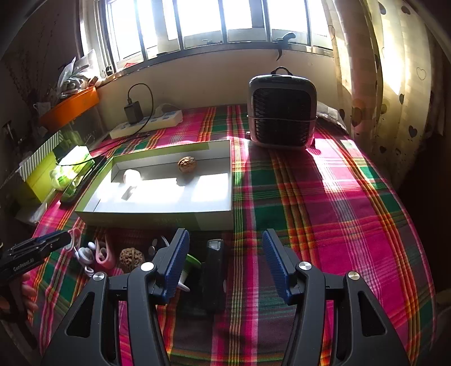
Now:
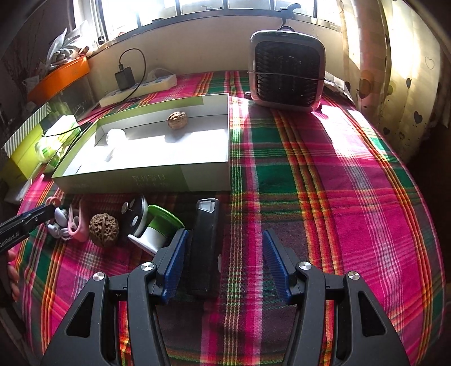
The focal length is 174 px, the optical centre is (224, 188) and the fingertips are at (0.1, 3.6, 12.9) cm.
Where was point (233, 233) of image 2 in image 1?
[236, 263]
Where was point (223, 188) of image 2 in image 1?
[228, 228]
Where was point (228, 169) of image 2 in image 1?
[231, 211]
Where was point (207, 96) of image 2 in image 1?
[212, 142]
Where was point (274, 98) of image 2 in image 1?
[271, 140]
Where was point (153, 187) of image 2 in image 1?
[171, 226]
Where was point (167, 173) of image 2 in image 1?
[183, 218]
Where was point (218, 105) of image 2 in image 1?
[222, 149]
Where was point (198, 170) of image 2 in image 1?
[208, 216]
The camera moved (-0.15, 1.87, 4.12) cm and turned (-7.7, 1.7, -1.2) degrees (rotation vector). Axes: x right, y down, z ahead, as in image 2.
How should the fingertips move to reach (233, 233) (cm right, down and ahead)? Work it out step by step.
In image 1: (236, 263)
Lens distortion: small
Corrected for the turn = (236, 263) rotated by (7.7, -1.7, 1.2) degrees = (229, 237)
Disparity in x = 229 − 233 = -4 px, too small to triangulate
Estimated depth ≈ 13.2 cm
Right of the camera = (x − centre x) × depth ÷ focal length = (233 − 224) × 13.2 ÷ 174 = 0.7 cm
Down from the camera = (y − centre y) × depth ÷ focal length = (233 − 188) × 13.2 ÷ 174 = 3.4 cm
Offset = (right, down, depth) − fingertips = (0.7, 3.4, 13.2) − (0.1, 3.6, 12.9) = (0.6, -0.2, 0.3) cm
Between the fingers? yes
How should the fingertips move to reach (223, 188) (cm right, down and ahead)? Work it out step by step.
In image 1: (228, 228)
Lens distortion: small
Corrected for the turn = (228, 228) rotated by (7.7, -1.7, 1.2) degrees = (222, 204)
Disparity in y = 204 − 188 = 16 px
Pixels from centre = 204 − 188 = 16 px
Depth = (focal length × move down − pixels from centre × move ahead) ÷ disparity = (174 × 1.87 − 16 × 4.12) ÷ 16 = (325.38 − 65.92) ÷ 16 = 259.46 ÷ 16 = 16.2 cm
Right of the camera = (x − centre x) × depth ÷ focal length = (223 − 224) × 16.2 ÷ 174 = -0.1 cm
Down from the camera = (y − centre y) × depth ÷ focal length = (188 − 188) × 16.2 ÷ 174 = 0.0 cm
Offset = (right, down, depth) − fingertips = (-0.1, 0.0, 16.2) − (0.1, 3.6, 12.9) = (-0.2, -3.6, 3.3) cm
Between the fingers? no
